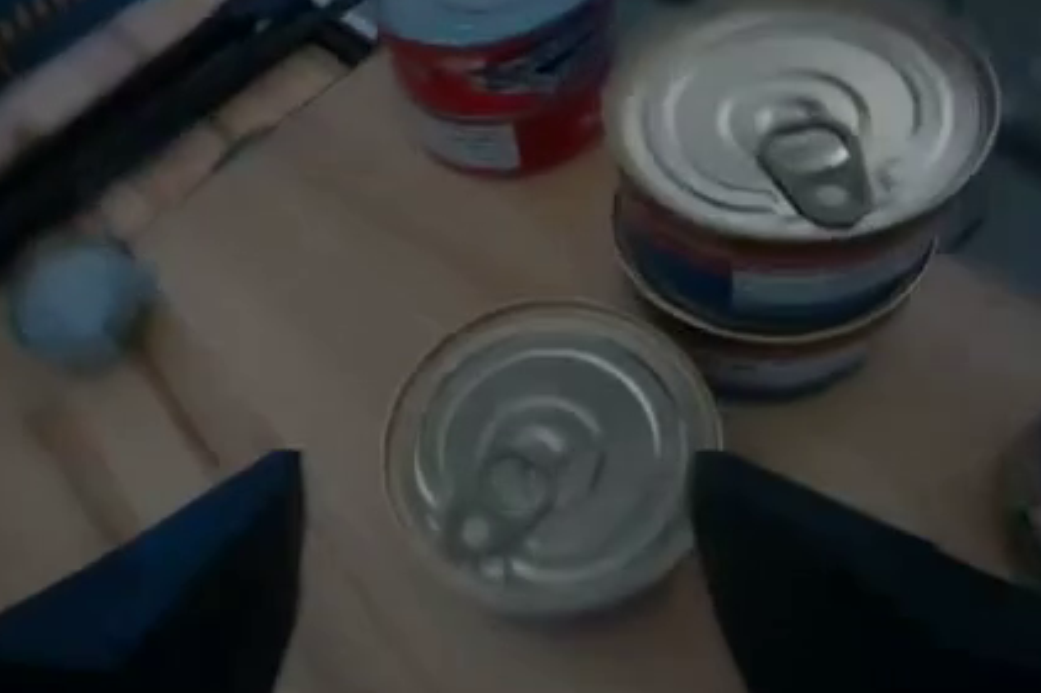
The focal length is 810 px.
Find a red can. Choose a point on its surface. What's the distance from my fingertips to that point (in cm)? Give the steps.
Where the fingertips would meet: pixel (501, 484), depth ~ 10.9 cm
Red can: pixel (497, 23), depth ~ 25.4 cm
Forward = object depth - fingertip depth = 25.4 - 10.9 = 14.5 cm
Right of the fingertips ~ 1.3 cm
Down from the fingertips ~ -12.1 cm
Total distance = sqrt(forward**2 + right**2 + down**2) = sqrt(14.5**2 + 1.3**2 + (-12.1)**2) = 18.9 cm
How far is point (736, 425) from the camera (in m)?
0.235
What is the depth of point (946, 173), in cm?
17.0
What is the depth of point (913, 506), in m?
0.211
